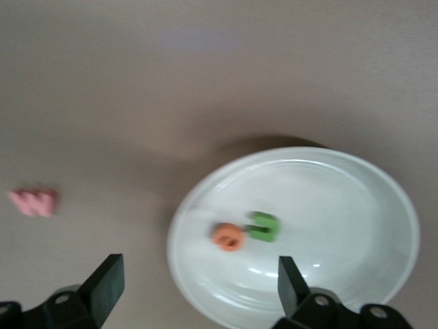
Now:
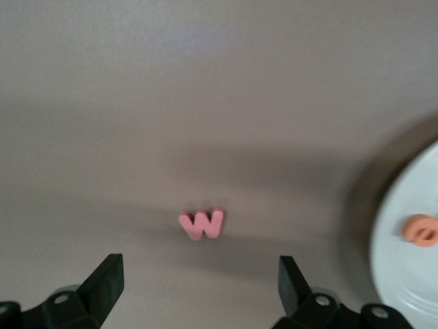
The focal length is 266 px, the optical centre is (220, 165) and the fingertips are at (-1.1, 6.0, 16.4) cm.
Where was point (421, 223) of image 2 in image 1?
[225, 232]
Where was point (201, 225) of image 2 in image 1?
[33, 203]
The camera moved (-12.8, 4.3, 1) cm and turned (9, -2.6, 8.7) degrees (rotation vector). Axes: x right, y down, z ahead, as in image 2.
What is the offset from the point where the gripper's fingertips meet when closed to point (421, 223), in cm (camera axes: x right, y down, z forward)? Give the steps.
Match in image 1: (225, 232)
Lens distortion: small
With the camera's turn undone = (225, 232) rotated by (-9, 2.6, -8.7) degrees = (252, 276)
Shift in x = 252 − 421 = -169 px
Pixels from centre = 252 − 220 = 32 px
Depth = (focal length × move right − pixels from centre × move ahead) ÷ shift = (266 × (-12.8) − 32 × 1) ÷ (-169) = (-3404.8 − 32) ÷ (-169) = -3436.8 ÷ (-169) = 20.3 cm
Right of the camera ≈ 15.6 cm
Down from the camera ≈ 4.5 cm
From the fingertips = (right, down, depth) − fingertips = (15.6, 4.5, 20.3) − (-1.1, 6.0, 16.4) = (16.7, -1.5, 3.9) cm
Between the fingers? no
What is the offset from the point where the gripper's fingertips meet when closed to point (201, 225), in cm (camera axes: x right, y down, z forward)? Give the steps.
Match in image 1: (33, 203)
Lens distortion: small
With the camera's turn undone = (33, 203) rotated by (-9, 2.6, -8.7) degrees = (54, 273)
Shift in x = 54 − 201 = -147 px
Pixels from centre = 54 − 220 = -166 px
Depth = (focal length × move right − pixels from centre × move ahead) ÷ shift = (266 × (-12.8) − (-166) × 1) ÷ (-147) = (-3404.8 − (-166)) ÷ (-147) = -3238.8 ÷ (-147) = 22.0 cm
Right of the camera = (x − centre x) × depth ÷ focal length = (201 − 220) × 22.0 ÷ 266 = -1.6 cm
Down from the camera = (y − centre y) × depth ÷ focal length = (225 − 165) × 22.0 ÷ 266 = 5.0 cm
From the fingertips = (right, down, depth) − fingertips = (-1.6, 5.0, 22.0) − (-1.1, 6.0, 16.4) = (-0.5, -1.0, 5.6) cm
Between the fingers? no
